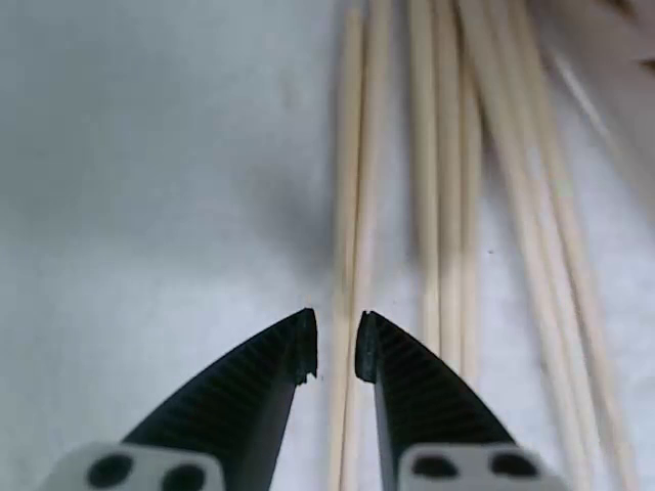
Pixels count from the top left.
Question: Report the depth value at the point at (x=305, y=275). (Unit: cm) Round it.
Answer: 16 cm

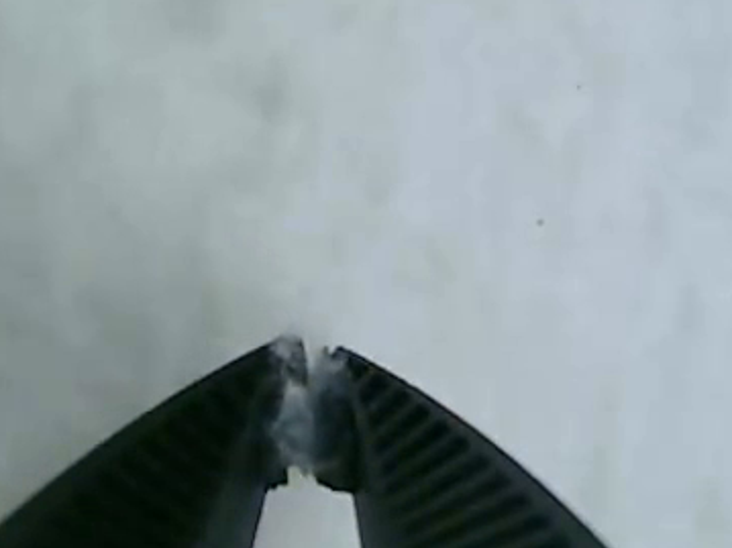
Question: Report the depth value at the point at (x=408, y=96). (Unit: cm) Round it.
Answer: 17 cm

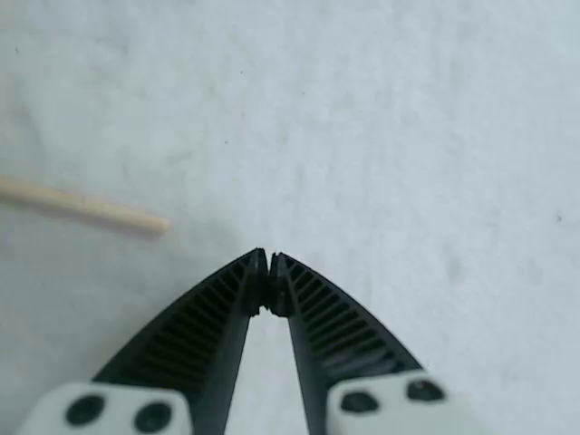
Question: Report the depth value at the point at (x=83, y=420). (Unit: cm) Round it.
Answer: 7 cm

